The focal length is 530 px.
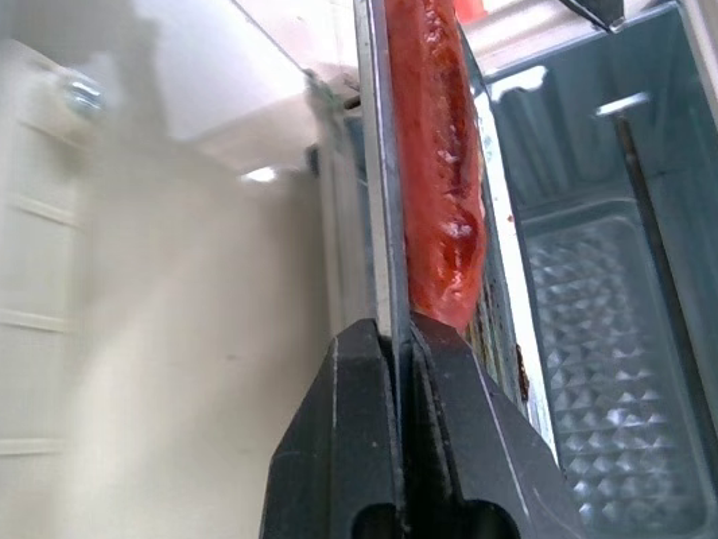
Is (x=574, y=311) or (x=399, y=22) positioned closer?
(x=399, y=22)

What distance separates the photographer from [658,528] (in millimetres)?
332

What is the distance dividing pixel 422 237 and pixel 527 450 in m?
0.050

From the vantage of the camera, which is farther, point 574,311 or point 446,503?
point 574,311

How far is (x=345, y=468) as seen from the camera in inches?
2.39

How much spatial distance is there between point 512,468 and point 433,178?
6.2cm

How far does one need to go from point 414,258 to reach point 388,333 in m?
0.023

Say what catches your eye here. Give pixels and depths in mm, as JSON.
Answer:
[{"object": "sausage", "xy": [433, 193], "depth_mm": 106}]

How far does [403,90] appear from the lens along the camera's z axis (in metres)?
0.111

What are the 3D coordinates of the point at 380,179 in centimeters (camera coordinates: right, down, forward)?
(0.4, -1.6, 9.7)

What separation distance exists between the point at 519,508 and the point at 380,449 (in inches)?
0.65

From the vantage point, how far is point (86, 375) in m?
0.171

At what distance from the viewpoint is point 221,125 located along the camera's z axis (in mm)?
267

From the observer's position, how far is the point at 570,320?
1.304 feet

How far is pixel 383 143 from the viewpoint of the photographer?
10.1cm

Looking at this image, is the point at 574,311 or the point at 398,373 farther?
the point at 574,311

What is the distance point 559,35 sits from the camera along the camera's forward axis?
24.6 cm

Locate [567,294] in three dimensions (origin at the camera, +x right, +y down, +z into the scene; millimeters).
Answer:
(159, 19, 402)
